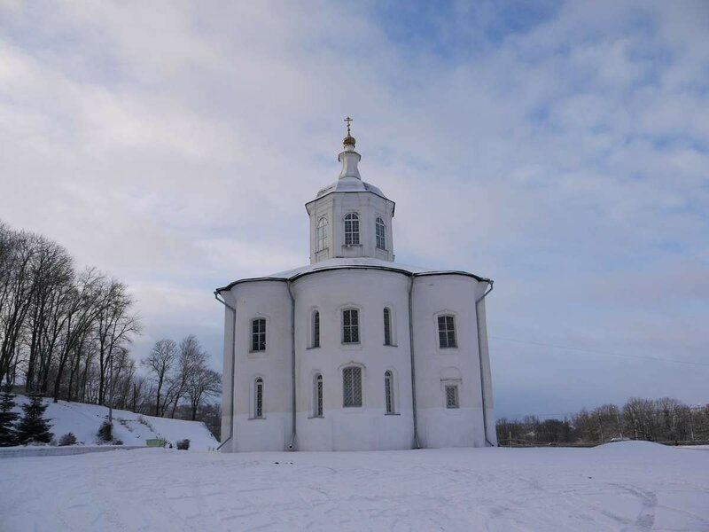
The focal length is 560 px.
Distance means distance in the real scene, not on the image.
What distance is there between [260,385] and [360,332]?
4.90 meters

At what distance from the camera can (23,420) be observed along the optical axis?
2688 cm

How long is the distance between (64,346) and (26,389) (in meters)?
3.78

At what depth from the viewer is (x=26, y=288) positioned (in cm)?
3597

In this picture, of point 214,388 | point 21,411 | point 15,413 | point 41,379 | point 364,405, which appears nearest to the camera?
point 364,405

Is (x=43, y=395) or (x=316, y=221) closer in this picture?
(x=316, y=221)

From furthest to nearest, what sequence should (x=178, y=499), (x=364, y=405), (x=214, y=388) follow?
(x=214, y=388) → (x=364, y=405) → (x=178, y=499)

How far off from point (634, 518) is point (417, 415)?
14594 millimetres

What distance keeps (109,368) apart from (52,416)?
9572mm

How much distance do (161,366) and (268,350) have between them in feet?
140

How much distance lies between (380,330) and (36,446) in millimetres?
15763

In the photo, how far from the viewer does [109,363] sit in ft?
145

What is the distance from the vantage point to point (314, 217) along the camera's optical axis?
27.8 metres

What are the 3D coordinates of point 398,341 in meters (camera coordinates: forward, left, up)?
(22.19, -1.74, -3.01)

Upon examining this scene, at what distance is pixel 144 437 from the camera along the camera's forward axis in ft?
128

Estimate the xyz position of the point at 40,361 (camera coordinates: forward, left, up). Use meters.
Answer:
(40.81, 22.97, -6.97)

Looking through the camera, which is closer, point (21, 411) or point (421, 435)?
point (421, 435)

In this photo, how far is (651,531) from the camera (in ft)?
22.6

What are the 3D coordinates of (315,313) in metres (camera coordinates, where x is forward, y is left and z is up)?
(22.50, 1.59, -1.91)

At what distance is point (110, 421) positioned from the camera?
1420 inches

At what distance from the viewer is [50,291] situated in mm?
37438

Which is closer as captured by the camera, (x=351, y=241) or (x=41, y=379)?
(x=351, y=241)

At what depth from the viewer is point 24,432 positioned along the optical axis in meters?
26.6
